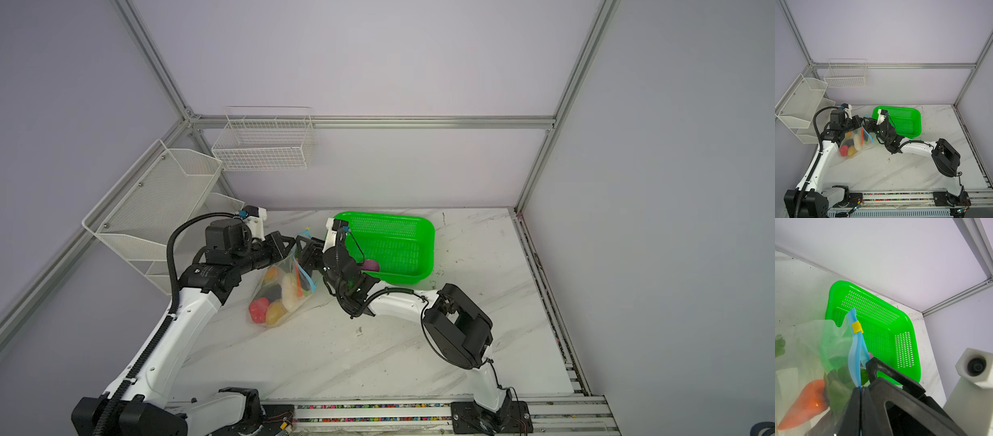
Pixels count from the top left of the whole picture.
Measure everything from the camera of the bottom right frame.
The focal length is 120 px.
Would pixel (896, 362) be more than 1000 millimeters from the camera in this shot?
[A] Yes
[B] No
[B]
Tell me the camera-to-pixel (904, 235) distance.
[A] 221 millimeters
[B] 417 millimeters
[B]
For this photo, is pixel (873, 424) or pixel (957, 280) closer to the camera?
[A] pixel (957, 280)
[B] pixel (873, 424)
[B]
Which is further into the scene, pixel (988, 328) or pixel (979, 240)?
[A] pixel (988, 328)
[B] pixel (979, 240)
[A]
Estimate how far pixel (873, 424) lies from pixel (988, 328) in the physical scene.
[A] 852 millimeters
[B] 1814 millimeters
[A]
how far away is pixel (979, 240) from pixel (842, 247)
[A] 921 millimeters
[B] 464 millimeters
[B]
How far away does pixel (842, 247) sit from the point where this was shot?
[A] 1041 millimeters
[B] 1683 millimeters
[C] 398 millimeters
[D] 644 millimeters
[C]
